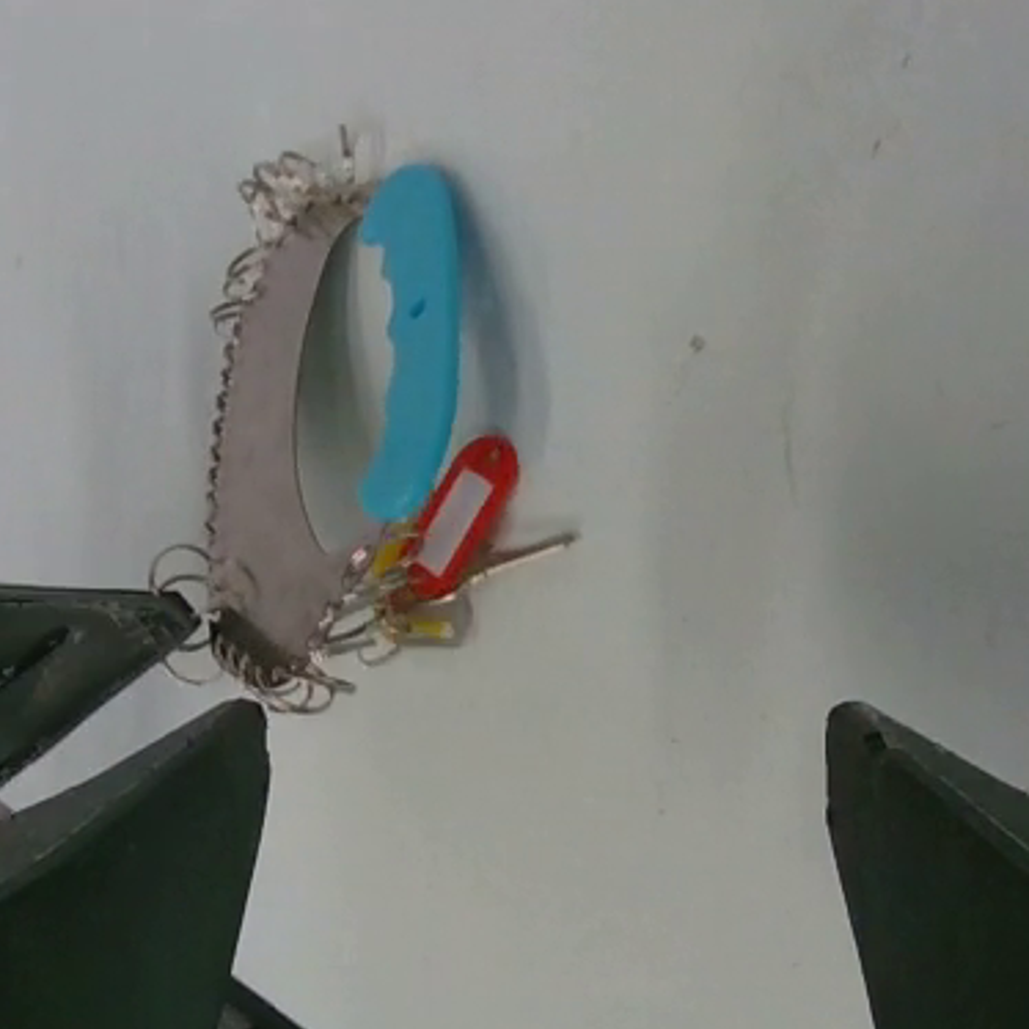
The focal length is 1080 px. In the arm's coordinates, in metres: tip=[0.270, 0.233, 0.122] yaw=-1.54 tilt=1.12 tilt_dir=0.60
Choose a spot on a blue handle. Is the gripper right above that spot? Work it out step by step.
Blue handle: at (408, 221)
Spot straight below the gripper: (926, 677)
Offset right in the picture ≈ -0.142 m
Offset up in the picture ≈ 0.120 m
Picture right, in the arm's axes = (cos(yaw), sin(yaw)) = (cos(-1.54), sin(-1.54)) = (0.031, -1.000)
Picture up, in the arm's axes = (-sin(yaw), cos(yaw)) = (1.000, 0.031)
Move = offset right × picture right + offset up × picture up = -0.142 × (0.031, -1.000) + 0.120 × (1.000, 0.031) = (0.116, 0.146) m
Goal = tip + move = (0.270, 0.233) + (0.116, 0.146) = (0.386, 0.379) m
Length of the move = √(0.116² + 0.146²) = 0.186 m
Lined up (within 0.02 m)? 0.186 ≥ 0.02, so no
